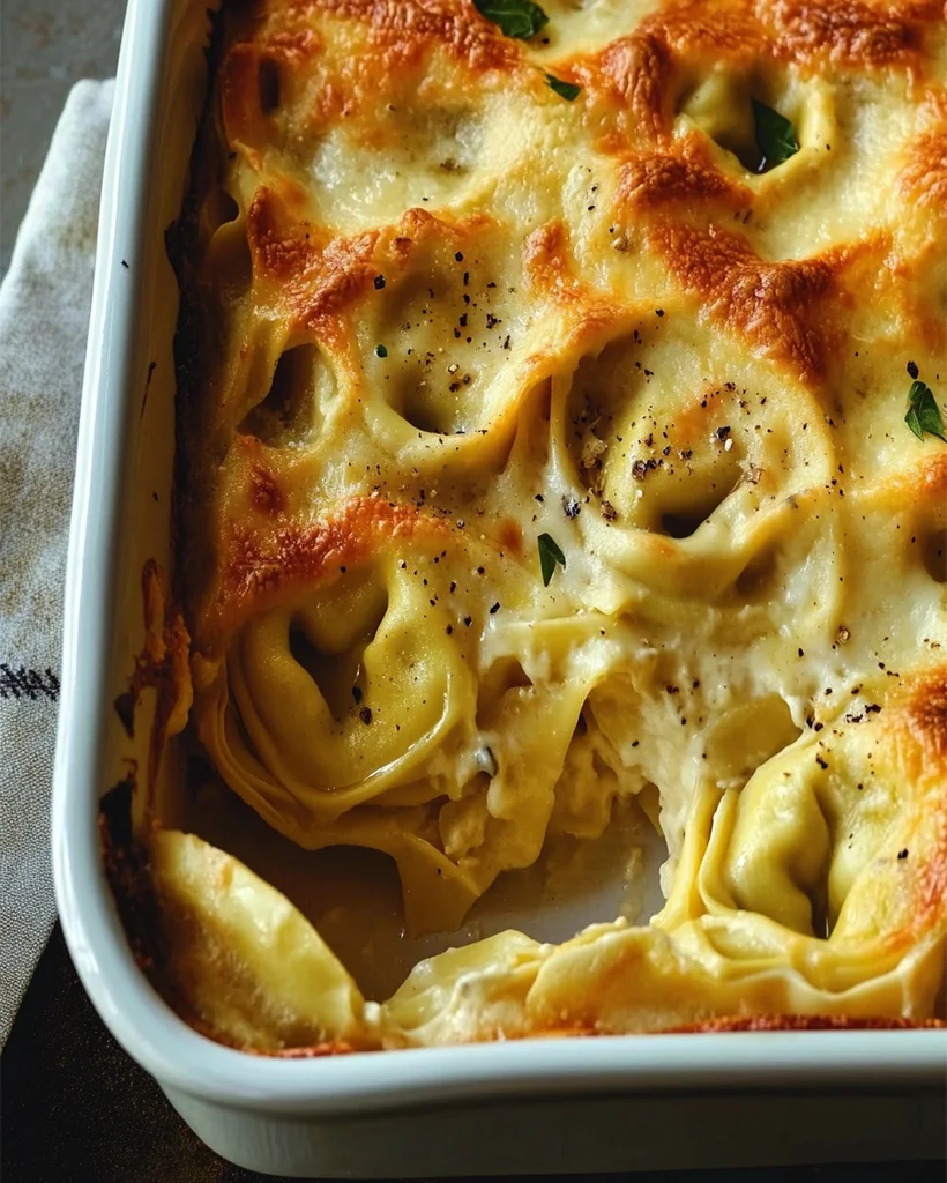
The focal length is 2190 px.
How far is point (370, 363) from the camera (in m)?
0.332
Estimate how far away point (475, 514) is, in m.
0.328
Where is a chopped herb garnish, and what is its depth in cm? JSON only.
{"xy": [773, 136], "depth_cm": 35.5}
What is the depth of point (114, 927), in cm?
28.0
